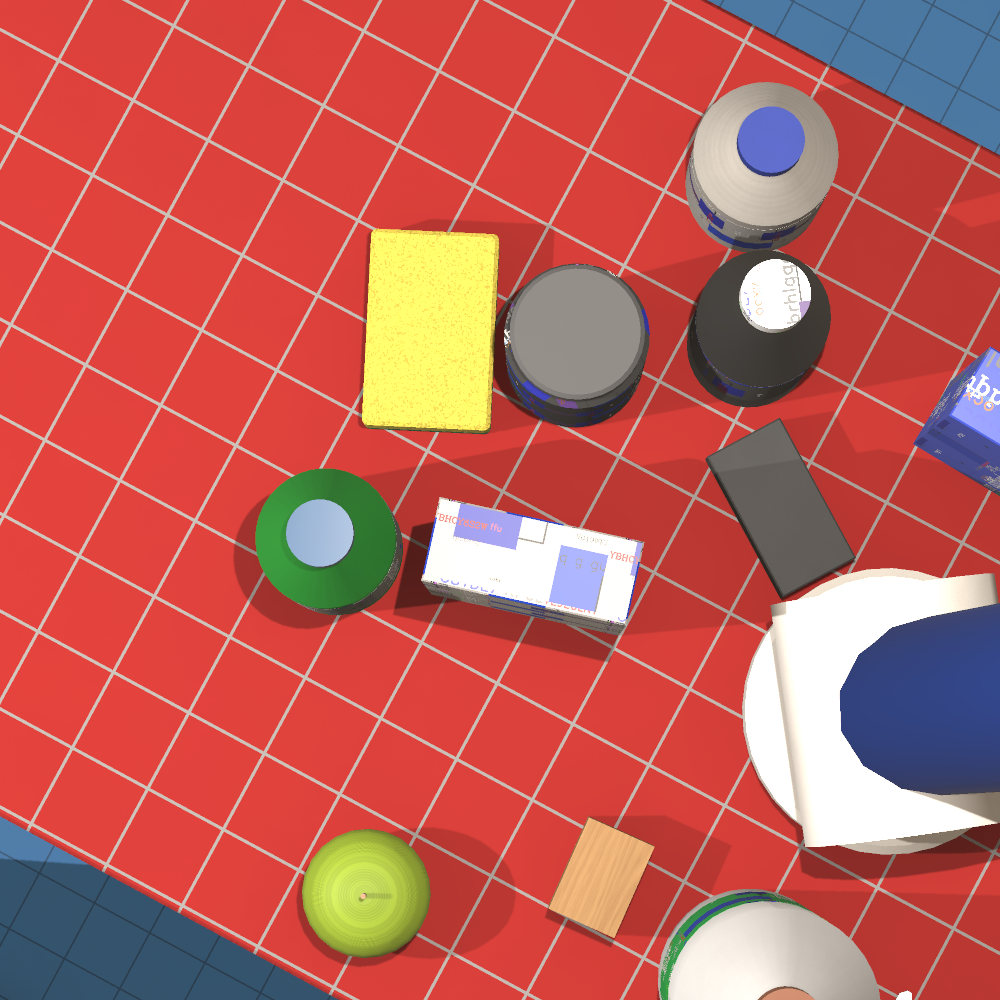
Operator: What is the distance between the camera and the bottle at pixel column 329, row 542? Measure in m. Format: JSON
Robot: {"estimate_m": 1.84}
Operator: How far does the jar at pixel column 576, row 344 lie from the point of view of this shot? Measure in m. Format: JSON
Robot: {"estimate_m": 1.86}
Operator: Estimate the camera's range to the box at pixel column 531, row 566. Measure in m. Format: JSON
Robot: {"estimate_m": 1.82}
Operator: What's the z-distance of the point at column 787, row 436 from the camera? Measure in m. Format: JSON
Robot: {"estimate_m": 1.97}
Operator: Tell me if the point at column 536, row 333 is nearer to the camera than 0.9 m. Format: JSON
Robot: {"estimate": false}
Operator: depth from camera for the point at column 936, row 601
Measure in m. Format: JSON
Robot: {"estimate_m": 1.85}
